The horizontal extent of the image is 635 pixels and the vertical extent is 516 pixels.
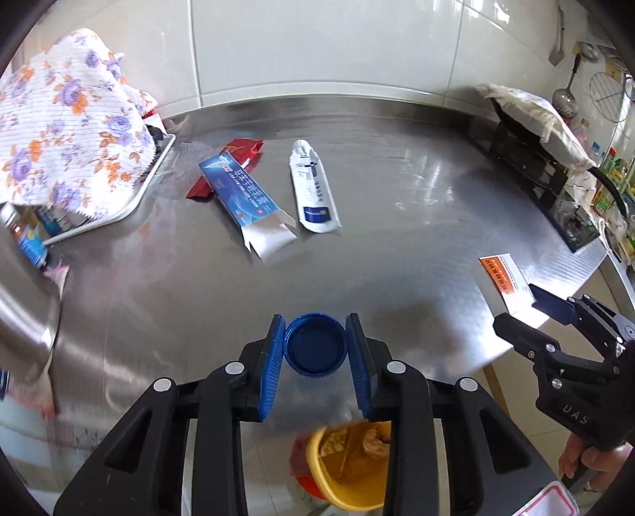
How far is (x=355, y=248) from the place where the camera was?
0.23 m

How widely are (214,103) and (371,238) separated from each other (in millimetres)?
415

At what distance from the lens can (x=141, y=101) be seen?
11.04 inches

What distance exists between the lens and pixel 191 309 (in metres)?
0.18

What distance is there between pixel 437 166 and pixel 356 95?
24.6 centimetres

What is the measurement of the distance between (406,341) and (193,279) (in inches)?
7.32

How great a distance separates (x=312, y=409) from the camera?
140 mm

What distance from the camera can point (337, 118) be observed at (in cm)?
44.6

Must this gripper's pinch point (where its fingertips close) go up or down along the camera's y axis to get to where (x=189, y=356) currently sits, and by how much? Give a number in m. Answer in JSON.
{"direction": "down", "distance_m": 0.037}

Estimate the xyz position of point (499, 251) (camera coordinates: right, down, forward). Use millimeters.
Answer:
(220, -12, 233)

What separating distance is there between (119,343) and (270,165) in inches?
11.15

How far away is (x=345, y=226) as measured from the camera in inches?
9.58

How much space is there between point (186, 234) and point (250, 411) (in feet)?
0.72

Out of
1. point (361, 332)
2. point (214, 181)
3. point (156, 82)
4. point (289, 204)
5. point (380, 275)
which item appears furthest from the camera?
point (156, 82)

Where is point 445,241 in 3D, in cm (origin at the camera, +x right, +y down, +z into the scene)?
(14.0, -2.0, 23.7)

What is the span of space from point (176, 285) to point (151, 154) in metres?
0.23

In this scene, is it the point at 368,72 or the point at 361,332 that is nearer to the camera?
the point at 361,332

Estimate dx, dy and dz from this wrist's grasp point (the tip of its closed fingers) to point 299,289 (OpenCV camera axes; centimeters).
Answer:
(-1.4, -1.2, 6.6)

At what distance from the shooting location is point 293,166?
291 millimetres

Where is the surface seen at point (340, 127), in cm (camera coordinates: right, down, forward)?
(4.7, -25.3, 41.2)

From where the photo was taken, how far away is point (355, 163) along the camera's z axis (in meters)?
0.32

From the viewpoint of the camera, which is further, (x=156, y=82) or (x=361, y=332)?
(x=156, y=82)

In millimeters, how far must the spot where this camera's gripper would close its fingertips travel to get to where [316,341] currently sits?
12

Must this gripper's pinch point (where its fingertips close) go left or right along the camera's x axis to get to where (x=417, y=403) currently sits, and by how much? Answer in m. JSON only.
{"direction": "right", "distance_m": 0.030}

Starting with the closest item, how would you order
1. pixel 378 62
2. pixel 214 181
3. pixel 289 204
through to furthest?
pixel 214 181, pixel 289 204, pixel 378 62

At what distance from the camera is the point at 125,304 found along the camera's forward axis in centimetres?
17.7
